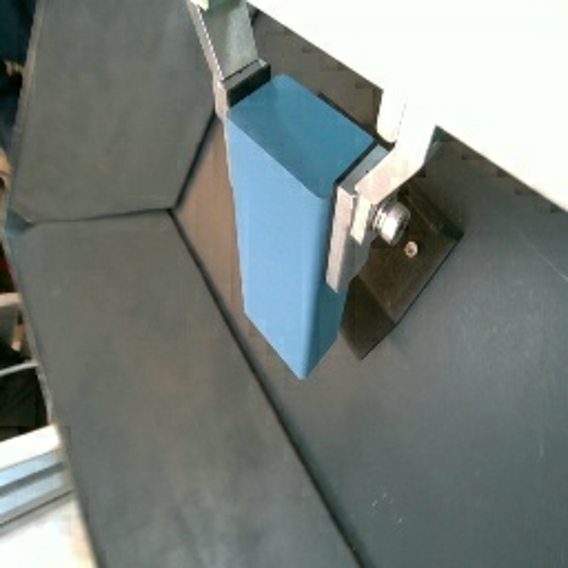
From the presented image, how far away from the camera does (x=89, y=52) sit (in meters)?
0.405

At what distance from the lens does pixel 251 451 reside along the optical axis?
0.363 m

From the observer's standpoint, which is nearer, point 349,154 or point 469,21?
point 469,21

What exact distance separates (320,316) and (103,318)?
14.29 inches

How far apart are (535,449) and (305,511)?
20.1cm

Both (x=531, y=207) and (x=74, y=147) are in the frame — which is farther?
(x=74, y=147)

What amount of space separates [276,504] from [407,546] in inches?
4.85

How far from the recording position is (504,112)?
6.3 centimetres

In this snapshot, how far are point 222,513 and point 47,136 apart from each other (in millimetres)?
415

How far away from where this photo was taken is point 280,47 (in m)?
0.371

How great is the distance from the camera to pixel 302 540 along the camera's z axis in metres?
0.331

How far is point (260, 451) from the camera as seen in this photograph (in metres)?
0.363

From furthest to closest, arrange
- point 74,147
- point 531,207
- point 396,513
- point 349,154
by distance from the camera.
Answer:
point 74,147
point 396,513
point 531,207
point 349,154

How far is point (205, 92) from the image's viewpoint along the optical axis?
416 millimetres

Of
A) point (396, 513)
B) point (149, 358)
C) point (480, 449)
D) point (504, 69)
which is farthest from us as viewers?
point (149, 358)

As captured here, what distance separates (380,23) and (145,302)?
1.358 ft

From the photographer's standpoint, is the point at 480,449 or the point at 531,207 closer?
the point at 531,207

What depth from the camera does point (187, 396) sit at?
38.9cm

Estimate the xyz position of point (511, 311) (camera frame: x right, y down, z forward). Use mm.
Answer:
(172, 15, 252)

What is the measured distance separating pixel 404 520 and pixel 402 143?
29.3cm

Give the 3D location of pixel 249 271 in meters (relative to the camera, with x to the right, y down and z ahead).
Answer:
(-0.014, -0.005, 0.172)

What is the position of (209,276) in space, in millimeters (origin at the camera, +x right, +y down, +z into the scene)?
(-88, -8, 448)

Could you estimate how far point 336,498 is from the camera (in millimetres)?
345
